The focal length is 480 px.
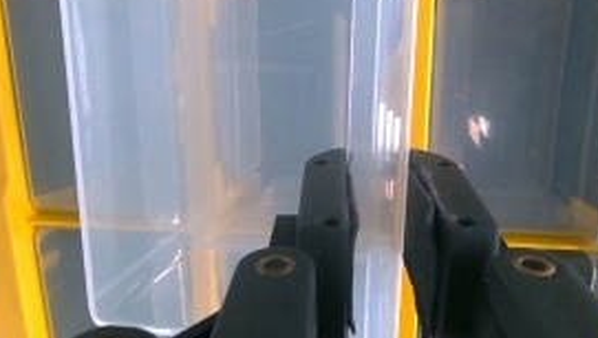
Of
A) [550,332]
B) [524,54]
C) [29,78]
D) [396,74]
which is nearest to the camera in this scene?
[550,332]

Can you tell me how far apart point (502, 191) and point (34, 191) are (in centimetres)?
24.5

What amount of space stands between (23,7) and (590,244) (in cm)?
26.8

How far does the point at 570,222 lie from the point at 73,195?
23.5 centimetres

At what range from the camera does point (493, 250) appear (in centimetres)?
7.7

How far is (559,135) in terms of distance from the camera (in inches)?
9.96

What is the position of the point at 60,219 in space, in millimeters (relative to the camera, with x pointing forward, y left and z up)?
(236, 113, -24)

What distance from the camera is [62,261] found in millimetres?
245

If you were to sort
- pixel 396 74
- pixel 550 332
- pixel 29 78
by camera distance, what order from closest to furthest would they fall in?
pixel 550 332
pixel 396 74
pixel 29 78

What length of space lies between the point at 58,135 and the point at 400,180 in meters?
0.19

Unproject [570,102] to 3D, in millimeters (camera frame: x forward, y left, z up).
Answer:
(246, -146, 36)

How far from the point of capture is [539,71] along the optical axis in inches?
9.89

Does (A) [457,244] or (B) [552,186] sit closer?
(A) [457,244]

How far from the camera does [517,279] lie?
67 mm

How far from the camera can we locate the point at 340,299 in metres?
0.08

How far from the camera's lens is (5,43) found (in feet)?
0.74

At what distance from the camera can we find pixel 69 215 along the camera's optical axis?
23.8cm

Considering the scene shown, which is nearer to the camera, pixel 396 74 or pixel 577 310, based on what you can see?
pixel 577 310

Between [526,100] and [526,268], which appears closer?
[526,268]

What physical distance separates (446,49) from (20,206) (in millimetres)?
228

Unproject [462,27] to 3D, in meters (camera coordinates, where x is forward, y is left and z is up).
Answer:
(0.252, -0.088, 0.076)

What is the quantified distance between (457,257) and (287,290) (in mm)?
30

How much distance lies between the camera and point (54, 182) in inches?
9.31
